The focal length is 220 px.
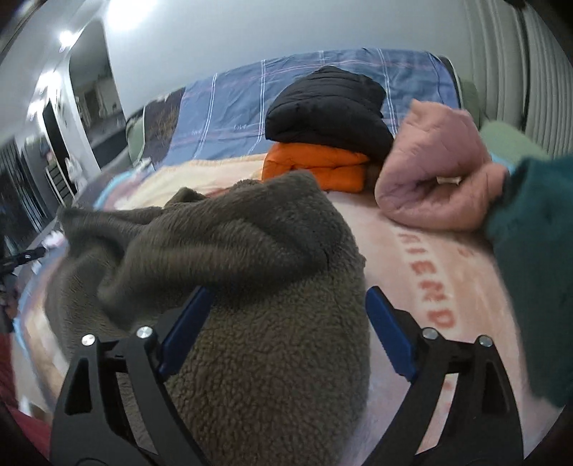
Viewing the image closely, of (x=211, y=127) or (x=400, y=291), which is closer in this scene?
(x=400, y=291)

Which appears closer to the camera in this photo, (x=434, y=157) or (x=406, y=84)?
(x=434, y=157)

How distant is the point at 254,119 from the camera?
97.0 centimetres

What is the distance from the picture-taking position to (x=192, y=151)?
0.991 meters

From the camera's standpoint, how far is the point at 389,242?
0.836 ft

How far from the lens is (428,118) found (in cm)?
22.5

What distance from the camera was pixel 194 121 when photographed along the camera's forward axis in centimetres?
103.8

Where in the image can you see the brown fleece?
[251,287]

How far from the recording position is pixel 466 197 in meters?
0.203

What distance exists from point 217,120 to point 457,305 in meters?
1.191

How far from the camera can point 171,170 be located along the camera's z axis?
0.847 m

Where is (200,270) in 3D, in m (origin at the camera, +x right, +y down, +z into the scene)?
(-0.060, 0.029, 0.147)

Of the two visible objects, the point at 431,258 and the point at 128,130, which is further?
the point at 128,130

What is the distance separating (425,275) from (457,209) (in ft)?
0.338

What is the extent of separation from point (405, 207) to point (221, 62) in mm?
1309

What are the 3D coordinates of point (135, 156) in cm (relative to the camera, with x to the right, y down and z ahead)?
(-109.0, -53.5, 127.3)

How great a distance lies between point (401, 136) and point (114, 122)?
395.5 centimetres

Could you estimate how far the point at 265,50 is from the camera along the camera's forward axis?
89.0 cm
